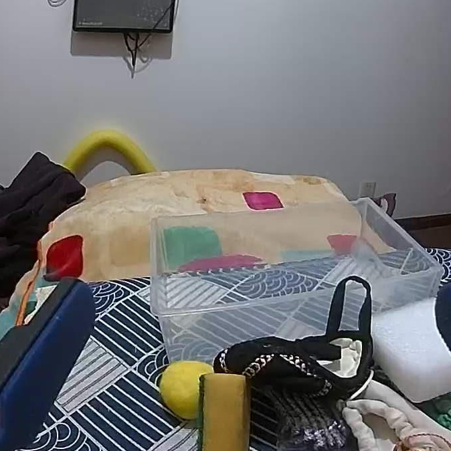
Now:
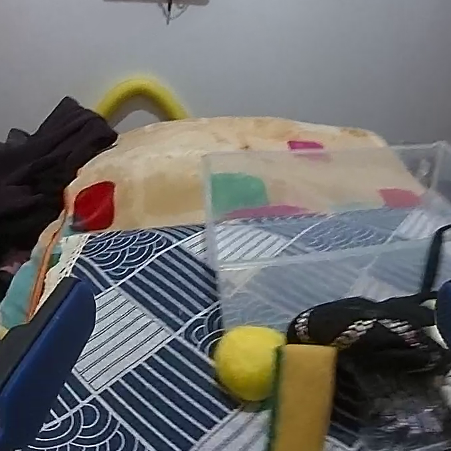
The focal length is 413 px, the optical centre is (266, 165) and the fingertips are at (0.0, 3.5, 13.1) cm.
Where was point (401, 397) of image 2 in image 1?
[309, 416]
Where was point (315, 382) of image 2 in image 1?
[231, 404]
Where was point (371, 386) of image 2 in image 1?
[284, 407]
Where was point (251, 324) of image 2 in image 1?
[190, 359]
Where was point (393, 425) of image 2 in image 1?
[300, 438]
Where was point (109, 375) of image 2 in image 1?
[78, 400]
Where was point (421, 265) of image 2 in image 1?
[328, 311]
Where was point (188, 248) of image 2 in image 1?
[143, 298]
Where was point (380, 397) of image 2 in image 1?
[291, 416]
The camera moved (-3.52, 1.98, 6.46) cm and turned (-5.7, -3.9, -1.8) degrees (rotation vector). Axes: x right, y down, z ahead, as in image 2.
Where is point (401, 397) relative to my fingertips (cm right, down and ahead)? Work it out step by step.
In image 1: (309, 416)
Lens distortion: too large to triangulate
Depth ≈ 20.0 cm
Right of the camera ≈ 7.7 cm
Down from the camera ≈ 13.3 cm
From the fingertips = (right, down, depth) - fingertips = (7.7, 13.3, 20.0) - (0.0, 3.5, 13.1) = (7.7, 9.8, 6.9) cm
Between the fingers? no
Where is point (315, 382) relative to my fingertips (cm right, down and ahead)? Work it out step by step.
In image 1: (231, 404)
Lens distortion: too large to triangulate
Depth ≈ 18.1 cm
Right of the camera ≈ 2.4 cm
Down from the camera ≈ 10.7 cm
From the fingertips = (right, down, depth) - fingertips = (2.4, 10.7, 18.1) - (0.0, 3.5, 13.1) = (2.4, 7.2, 5.0) cm
Between the fingers? no
